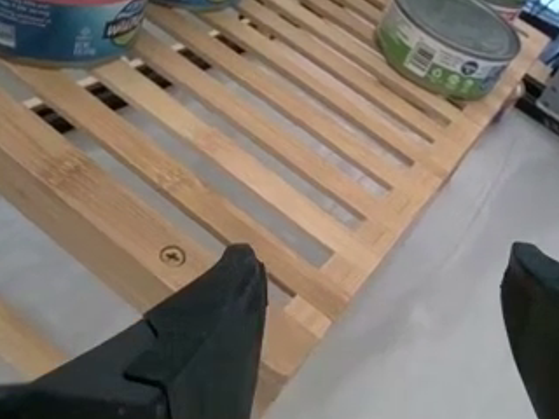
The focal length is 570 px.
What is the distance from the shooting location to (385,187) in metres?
0.26

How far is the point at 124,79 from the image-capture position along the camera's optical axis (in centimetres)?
24.8

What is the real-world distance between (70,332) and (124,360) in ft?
0.99

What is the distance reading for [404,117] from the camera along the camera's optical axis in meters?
0.29

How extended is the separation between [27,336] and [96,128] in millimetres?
164

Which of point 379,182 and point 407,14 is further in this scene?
point 407,14

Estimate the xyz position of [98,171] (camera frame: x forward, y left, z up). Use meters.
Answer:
(0.211, 0.065, 0.014)

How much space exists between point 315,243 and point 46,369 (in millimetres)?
188

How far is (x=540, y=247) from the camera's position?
0.52 meters

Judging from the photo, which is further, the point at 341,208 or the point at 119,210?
the point at 341,208

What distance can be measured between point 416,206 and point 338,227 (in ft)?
0.15

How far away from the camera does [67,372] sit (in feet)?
0.21

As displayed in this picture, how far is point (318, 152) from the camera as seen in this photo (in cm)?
26.0

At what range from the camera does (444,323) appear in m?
0.43

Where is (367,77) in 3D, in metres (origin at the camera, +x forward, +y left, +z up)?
(0.308, -0.049, 0.073)

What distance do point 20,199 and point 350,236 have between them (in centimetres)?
12.4

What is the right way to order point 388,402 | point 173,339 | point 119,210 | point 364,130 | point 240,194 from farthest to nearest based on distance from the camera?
point 388,402
point 364,130
point 240,194
point 119,210
point 173,339

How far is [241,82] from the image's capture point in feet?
0.89

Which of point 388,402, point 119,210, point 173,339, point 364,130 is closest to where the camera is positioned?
point 173,339

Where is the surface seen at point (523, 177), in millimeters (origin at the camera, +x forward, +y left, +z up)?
(592, -265, 35)

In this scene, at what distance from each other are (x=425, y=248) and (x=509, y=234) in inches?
4.10

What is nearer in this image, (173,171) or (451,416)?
(173,171)

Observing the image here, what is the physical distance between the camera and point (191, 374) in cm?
6.8
